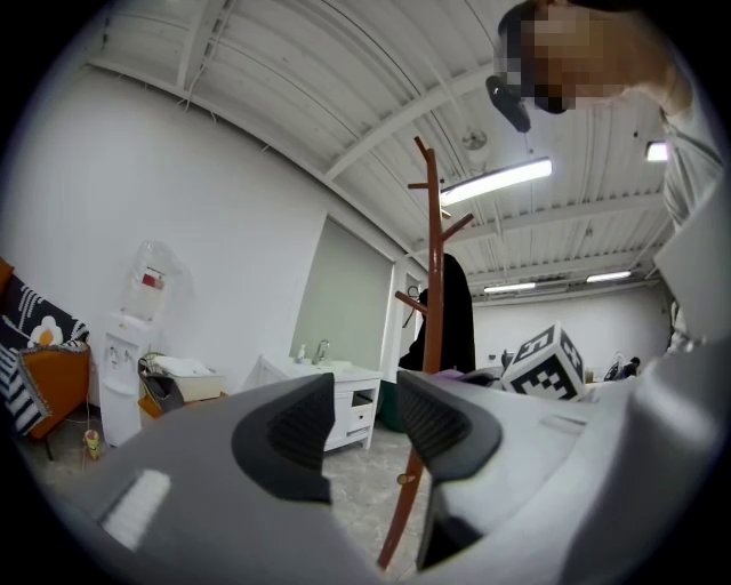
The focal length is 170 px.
**Work out how much farther pixel x=525, y=315 lies from the camera than the pole at pixel x=433, y=275 does.**
Pixel x=525, y=315 sits 3.09 m further back.

**Checking: how far is pixel x=430, y=167 from the pole at pixel x=433, y=275?**
About 0.38 m apart.

**Give the depth of pixel x=214, y=326 relative to the camera.**
0.98 m or so.

**How far back from the lens is pixel x=430, y=167?**
0.46 m, roughly.

**Is pixel x=362, y=318 more than 5 m from where the picture was taken?**
no

**How far does the camera sit from pixel x=372, y=253?**
Maybe 2.59 m.

